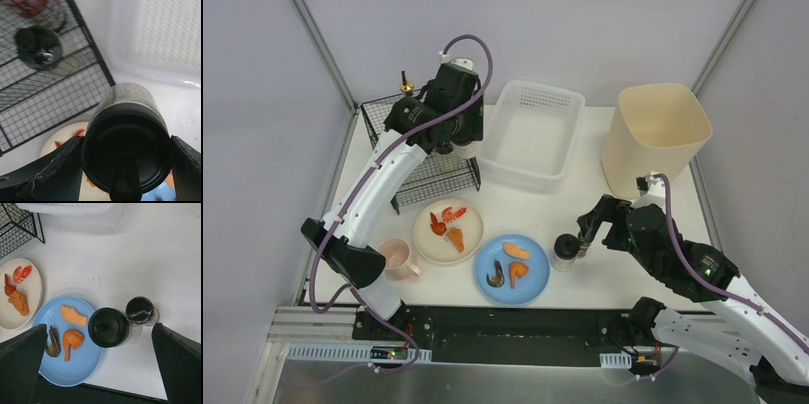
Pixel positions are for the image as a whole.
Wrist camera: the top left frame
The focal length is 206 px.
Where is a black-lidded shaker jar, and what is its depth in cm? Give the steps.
Location: (126, 142)
Edge pixels: (95, 112), (163, 180)
Span in pixels = √((163 - 95)² + (180 - 112)²) = 96 px
Real span ≈ 6.4 cm
Distance from the camera = focal length · real span / span in pixels = 206 · 6.4 / 96 = 13.7 cm
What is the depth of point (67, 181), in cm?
10.3
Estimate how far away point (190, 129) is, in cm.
43.4
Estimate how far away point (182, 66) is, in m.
0.421
